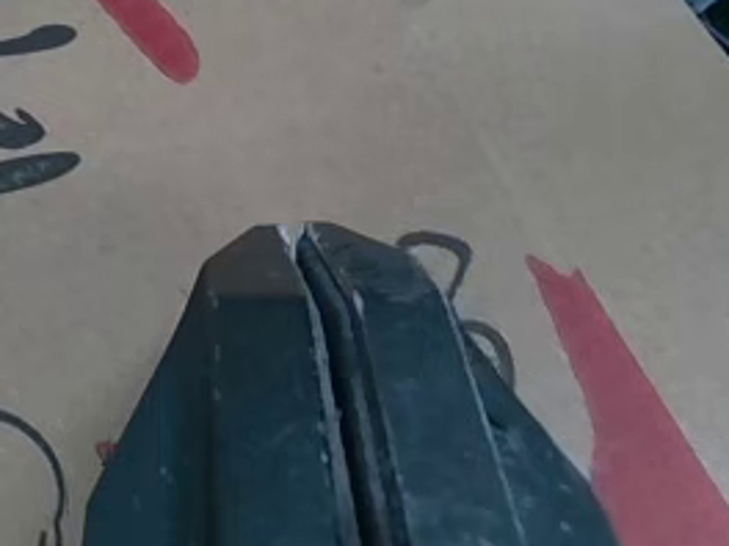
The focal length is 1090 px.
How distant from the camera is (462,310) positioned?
0.357 feet

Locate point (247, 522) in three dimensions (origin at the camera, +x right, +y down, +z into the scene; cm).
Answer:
(-0.7, 1.4, 6.2)

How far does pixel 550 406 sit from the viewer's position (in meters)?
0.104

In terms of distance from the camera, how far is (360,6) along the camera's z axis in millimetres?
129

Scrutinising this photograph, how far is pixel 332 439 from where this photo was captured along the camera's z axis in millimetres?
68

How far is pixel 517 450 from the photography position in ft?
0.237

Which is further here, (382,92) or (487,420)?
(382,92)

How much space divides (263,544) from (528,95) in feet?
0.248

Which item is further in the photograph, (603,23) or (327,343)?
(603,23)

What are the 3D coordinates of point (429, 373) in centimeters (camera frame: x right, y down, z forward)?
(0.4, 0.6, 7.3)

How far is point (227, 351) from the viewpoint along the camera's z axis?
71mm

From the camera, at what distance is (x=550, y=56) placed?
0.418 feet

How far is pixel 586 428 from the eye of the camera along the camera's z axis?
104 millimetres

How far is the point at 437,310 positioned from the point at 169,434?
2.1cm

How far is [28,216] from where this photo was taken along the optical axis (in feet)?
0.368

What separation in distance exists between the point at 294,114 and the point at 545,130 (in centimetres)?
2.7

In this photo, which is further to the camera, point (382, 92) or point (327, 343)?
point (382, 92)

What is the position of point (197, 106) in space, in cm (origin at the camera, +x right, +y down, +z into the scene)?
(-1.9, -1.9, 12.0)

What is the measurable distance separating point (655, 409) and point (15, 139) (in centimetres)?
7.1

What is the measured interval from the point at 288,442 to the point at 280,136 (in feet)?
0.190
